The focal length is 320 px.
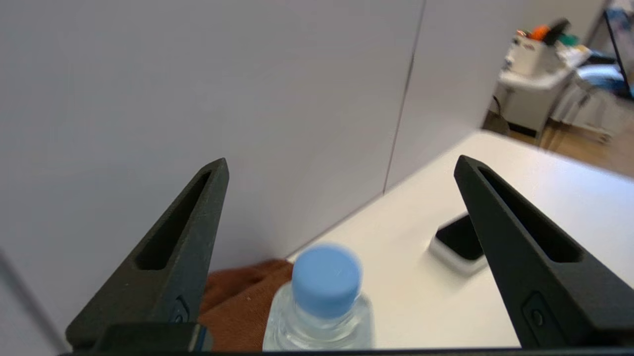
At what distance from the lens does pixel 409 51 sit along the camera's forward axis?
0.382 meters

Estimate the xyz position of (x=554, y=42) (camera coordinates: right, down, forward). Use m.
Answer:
(0.833, -0.502, 1.135)

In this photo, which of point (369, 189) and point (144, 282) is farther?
point (369, 189)

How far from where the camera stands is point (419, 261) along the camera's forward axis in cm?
40.4

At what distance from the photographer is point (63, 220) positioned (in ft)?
0.641

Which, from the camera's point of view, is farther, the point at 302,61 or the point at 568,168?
the point at 568,168

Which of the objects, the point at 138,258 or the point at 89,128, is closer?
the point at 138,258

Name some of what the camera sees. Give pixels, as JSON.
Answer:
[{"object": "blue cap", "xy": [327, 280]}]

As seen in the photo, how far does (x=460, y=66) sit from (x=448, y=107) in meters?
0.067

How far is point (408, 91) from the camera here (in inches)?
16.72

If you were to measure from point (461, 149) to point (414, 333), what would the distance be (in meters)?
0.432

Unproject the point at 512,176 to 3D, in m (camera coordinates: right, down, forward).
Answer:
(0.338, -0.010, 0.561)

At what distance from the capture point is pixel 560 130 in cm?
211.5

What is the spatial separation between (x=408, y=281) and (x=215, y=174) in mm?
323

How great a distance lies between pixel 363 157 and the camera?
1.382 ft

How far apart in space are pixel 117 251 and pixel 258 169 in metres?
0.127

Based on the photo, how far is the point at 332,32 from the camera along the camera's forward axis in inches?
11.10

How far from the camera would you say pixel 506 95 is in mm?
1919
